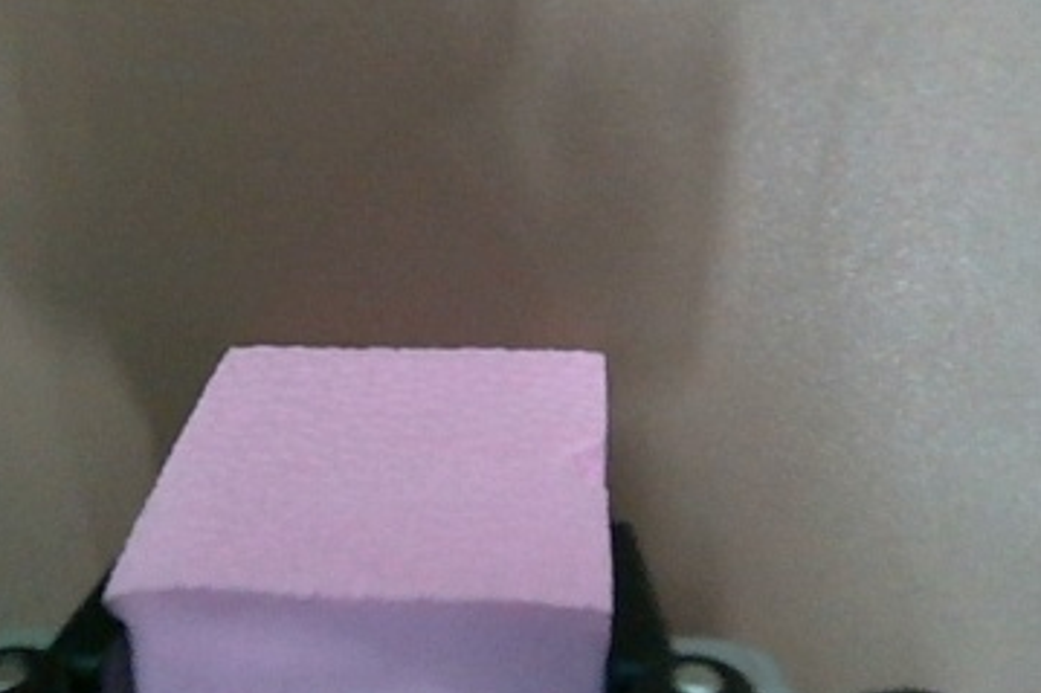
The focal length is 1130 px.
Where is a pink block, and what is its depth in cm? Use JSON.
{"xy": [363, 581], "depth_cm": 12.1}
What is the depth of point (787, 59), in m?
0.155
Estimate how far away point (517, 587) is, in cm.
12.0
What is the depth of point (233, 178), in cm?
16.8
